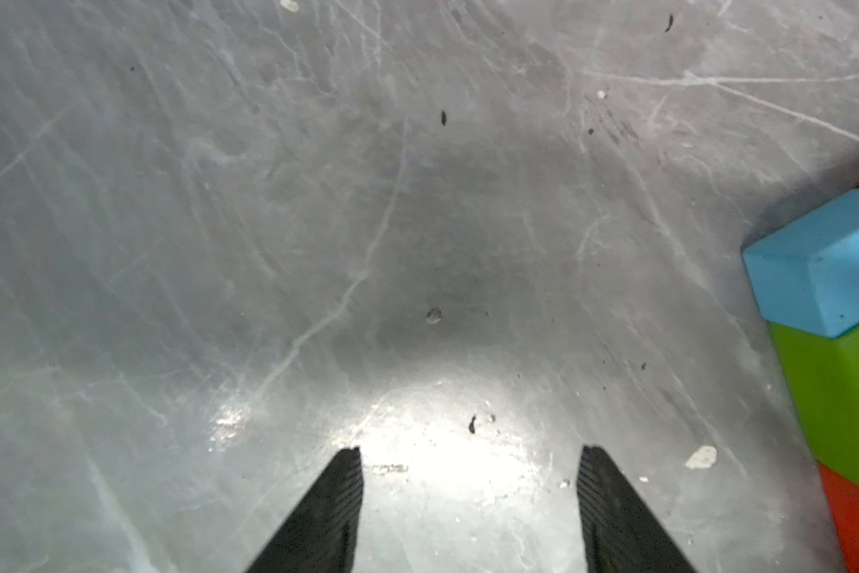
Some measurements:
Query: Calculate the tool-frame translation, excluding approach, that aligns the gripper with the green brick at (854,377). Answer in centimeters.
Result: right by 12.6 cm; down by 2.2 cm
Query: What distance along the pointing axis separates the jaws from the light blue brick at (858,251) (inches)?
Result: around 2.4 in
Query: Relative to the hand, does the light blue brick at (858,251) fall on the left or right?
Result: right
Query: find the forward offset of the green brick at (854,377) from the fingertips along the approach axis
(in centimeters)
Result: around 4.6 cm
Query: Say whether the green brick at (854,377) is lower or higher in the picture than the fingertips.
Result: higher
